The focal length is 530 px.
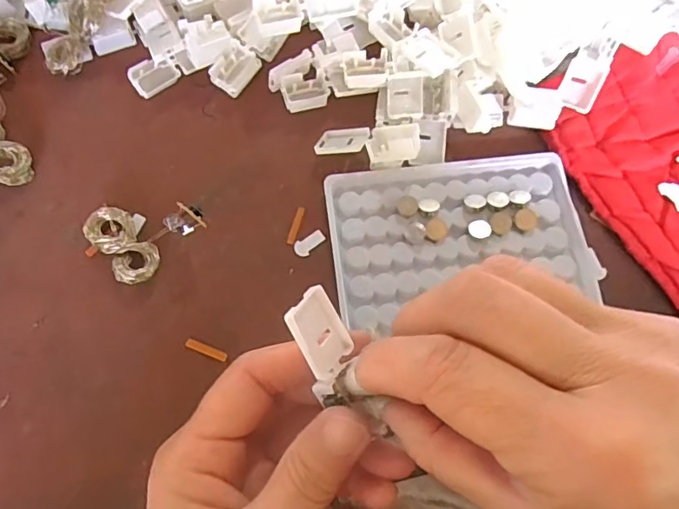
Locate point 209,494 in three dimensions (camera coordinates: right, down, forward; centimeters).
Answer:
(-4.3, 8.0, 17.3)

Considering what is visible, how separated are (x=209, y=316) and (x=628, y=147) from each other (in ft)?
0.802

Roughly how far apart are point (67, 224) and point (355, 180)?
0.522 ft

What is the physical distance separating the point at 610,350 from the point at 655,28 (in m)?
0.253

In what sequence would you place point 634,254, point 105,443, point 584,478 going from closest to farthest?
point 584,478 → point 105,443 → point 634,254

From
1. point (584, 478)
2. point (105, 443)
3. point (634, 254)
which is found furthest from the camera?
point (634, 254)

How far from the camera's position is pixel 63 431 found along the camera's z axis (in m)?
0.246

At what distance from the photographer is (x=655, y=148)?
30.2cm

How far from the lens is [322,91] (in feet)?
1.007

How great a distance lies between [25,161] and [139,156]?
0.204ft

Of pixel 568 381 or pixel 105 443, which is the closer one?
pixel 568 381

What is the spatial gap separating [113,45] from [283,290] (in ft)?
0.610

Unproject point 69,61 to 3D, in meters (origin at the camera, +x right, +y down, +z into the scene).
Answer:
(-0.158, -0.114, 0.297)

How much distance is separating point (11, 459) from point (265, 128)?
0.213 metres

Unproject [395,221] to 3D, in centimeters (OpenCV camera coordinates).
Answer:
(2.9, -1.7, 28.2)

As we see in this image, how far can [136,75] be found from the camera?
296 millimetres

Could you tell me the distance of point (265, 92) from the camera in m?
0.308

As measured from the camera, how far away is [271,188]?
28.9cm

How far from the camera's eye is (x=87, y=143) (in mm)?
294

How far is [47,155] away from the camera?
0.951 feet

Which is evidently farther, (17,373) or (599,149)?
(599,149)

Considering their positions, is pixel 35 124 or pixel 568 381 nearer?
pixel 568 381

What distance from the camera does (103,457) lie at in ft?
0.800
